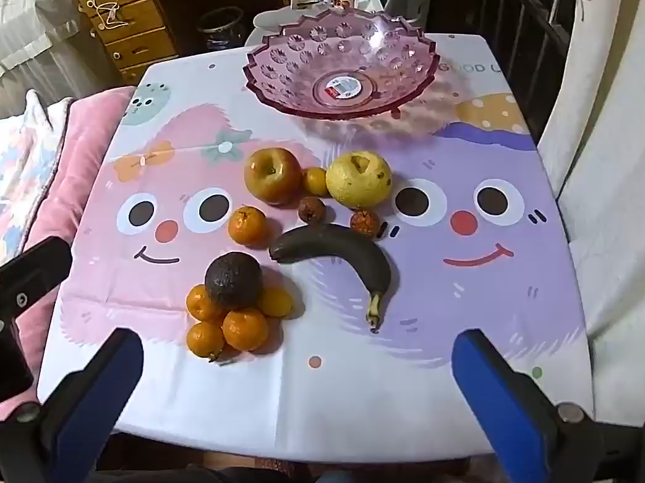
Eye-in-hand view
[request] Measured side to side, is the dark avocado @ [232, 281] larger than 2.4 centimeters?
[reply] yes
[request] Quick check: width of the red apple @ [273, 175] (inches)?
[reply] 2.6
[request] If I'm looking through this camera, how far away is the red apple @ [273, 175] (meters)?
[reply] 0.421
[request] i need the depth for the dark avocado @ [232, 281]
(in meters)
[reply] 0.348
